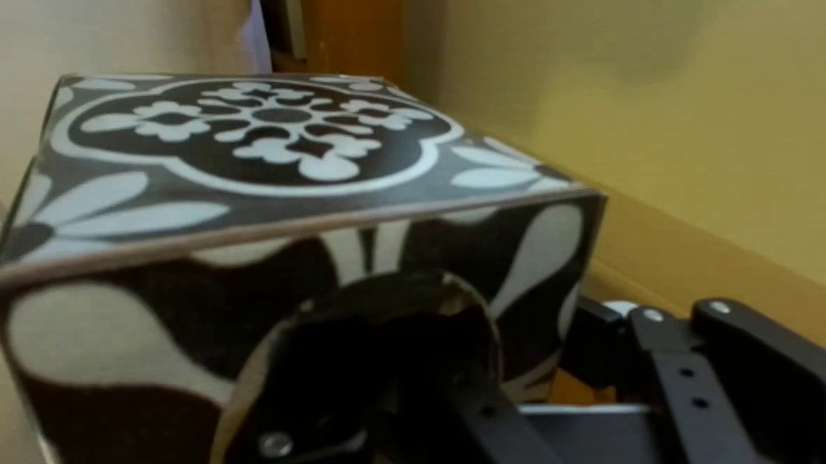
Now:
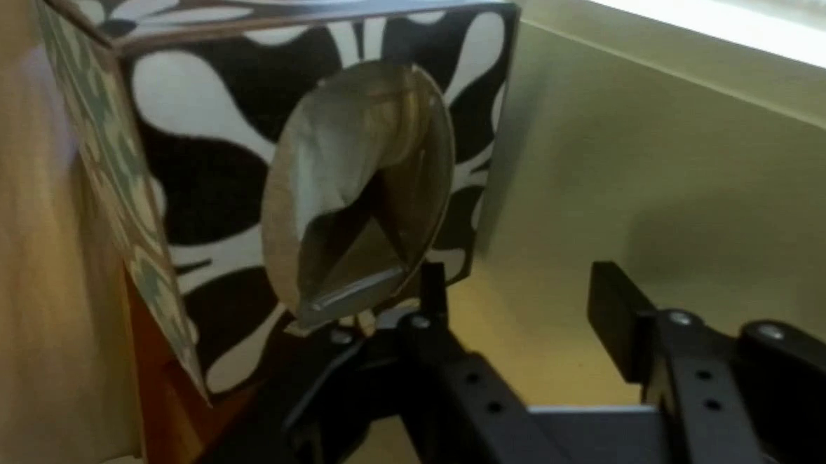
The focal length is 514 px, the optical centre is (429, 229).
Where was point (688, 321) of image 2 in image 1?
on the gripper
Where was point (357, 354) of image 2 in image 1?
on the gripper
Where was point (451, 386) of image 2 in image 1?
on the gripper
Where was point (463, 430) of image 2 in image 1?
on the gripper
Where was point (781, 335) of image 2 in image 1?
on the gripper
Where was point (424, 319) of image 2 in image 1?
on the gripper
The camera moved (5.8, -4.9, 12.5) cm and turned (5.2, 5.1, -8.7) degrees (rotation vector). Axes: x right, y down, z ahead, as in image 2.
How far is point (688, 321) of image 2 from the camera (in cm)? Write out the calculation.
In image 1: it moves with the camera, so can't triangulate
Depth ≈ 12.5 cm
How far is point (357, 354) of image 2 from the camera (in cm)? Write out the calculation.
In image 1: it moves with the camera, so can't triangulate
Depth ≈ 11.4 cm
